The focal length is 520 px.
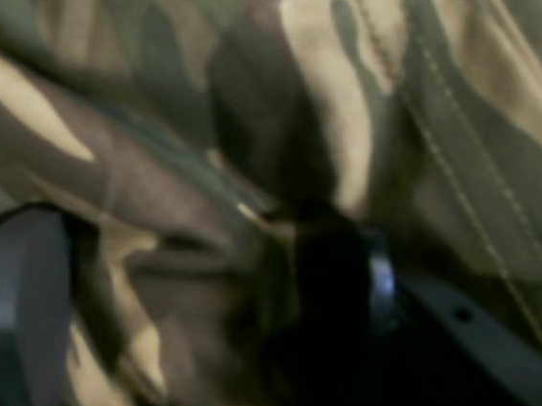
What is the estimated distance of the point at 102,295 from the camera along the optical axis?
0.09m

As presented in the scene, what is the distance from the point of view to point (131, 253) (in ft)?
0.31

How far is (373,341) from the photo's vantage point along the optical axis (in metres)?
0.08

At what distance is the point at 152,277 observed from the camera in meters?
0.09

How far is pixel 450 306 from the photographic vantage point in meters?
0.08

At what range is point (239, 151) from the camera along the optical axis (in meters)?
0.10

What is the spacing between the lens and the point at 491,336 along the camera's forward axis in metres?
0.07

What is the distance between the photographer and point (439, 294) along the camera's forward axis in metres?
0.08
